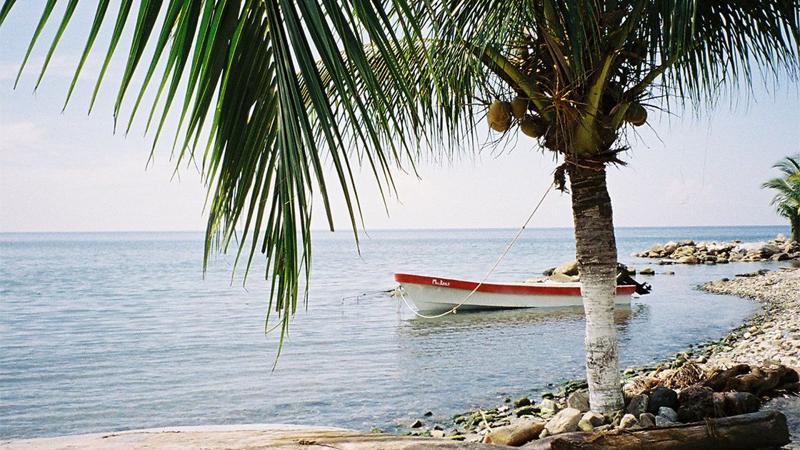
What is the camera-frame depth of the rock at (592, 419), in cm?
480.9
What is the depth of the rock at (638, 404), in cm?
489.3
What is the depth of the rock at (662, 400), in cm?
510.2
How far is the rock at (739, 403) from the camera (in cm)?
476.2
